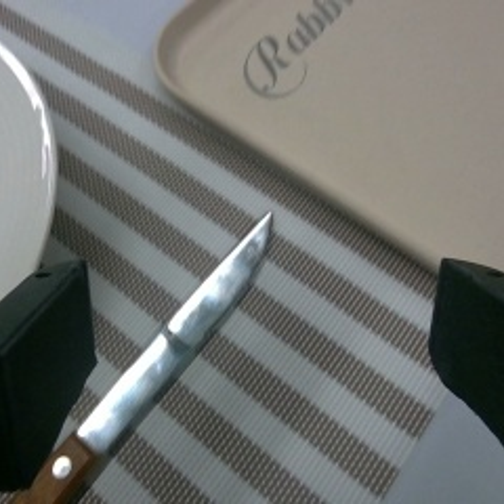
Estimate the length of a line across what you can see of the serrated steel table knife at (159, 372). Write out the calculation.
True size ≈ 1.4 cm
Edges: (142, 357), (172, 383)
Apparent size = √((172 − 142)² + (383 − 357)²) = 40 px
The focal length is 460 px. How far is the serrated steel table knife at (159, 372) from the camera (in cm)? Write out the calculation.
Depth = focal length × true size / apparent size = 460 × 1.4 / 40 = 16.1 cm
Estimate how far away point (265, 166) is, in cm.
19.2
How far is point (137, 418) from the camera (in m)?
0.155
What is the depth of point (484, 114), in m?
0.192
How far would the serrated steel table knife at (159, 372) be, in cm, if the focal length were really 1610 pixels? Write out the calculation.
Depth = focal length × true size / apparent size = 1610 × 1.4 / 40 = 56.4 cm
